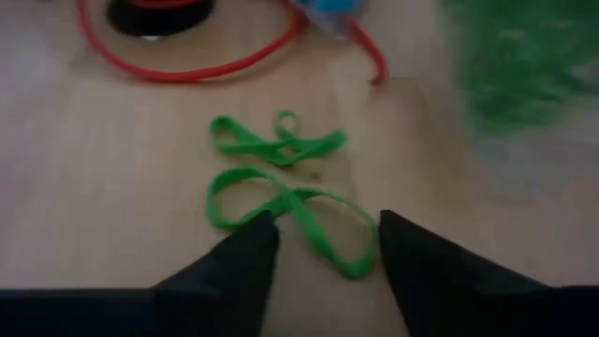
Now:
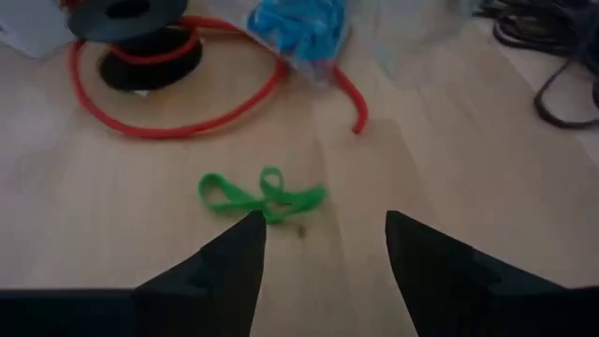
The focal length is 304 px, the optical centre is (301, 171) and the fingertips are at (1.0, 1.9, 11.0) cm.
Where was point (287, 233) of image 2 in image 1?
[301, 177]
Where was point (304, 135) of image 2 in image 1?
[321, 84]
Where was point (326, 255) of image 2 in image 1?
[341, 199]
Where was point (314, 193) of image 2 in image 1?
[331, 140]
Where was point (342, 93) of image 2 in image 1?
[360, 47]
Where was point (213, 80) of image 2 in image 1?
[226, 29]
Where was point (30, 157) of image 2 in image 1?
[31, 95]
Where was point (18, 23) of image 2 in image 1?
out of view
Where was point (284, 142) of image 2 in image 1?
[300, 90]
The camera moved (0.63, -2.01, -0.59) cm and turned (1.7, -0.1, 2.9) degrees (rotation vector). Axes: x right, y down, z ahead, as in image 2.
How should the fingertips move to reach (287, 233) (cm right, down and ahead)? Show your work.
In image 1: (301, 177)
Lens distortion: small
With the camera's turn undone = (301, 177) rotated by (-1.7, 0.1, -2.9) degrees = (302, 186)
Shift in y = 186 - 233 = -47 px
Pixels from centre = 186 - 171 = 15 px
Depth = (focal length * move down - pixels from centre * move ahead) / shift = (304 * (-2.01) - 15 * (-0.59)) / (-47) = (-611.04 - (-8.85)) / (-47) = -602.19 / (-47) = 12.8 cm
Right of the camera = (x - centre x) * depth / focal length = (287 - 301) * 12.8 / 304 = -0.6 cm
Down from the camera = (y - centre y) * depth / focal length = (233 - 171) * 12.8 / 304 = 2.6 cm
From the fingertips = (right, down, depth) - fingertips = (-0.6, 2.6, 12.8) - (1.0, 1.9, 11.0) = (-1.6, 0.7, 1.8) cm
Would closing now pinch that exact spot? maybe
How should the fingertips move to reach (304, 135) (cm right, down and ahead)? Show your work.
In image 1: (321, 84)
Lens distortion: small
With the camera's turn undone = (321, 84) rotated by (-1.7, 0.1, -2.9) degrees = (317, 93)
Shift in y = 93 - 135 = -42 px
Pixels from centre = 93 - 171 = -78 px
Depth = (focal length * move down - pixels from centre * move ahead) / shift = (304 * (-2.01) - (-78) * (-0.59)) / (-42) = (-611.04 - 46.02) / (-42) = -657.06 / (-42) = 15.6 cm
Right of the camera = (x - centre x) * depth / focal length = (304 - 301) * 15.6 / 304 = 0.2 cm
Down from the camera = (y - centre y) * depth / focal length = (135 - 171) * 15.6 / 304 = -1.8 cm
From the fingertips = (right, down, depth) - fingertips = (0.2, -1.8, 15.6) - (1.0, 1.9, 11.0) = (-0.8, -3.7, 4.6) cm
Would closing now pinch that exact spot? no
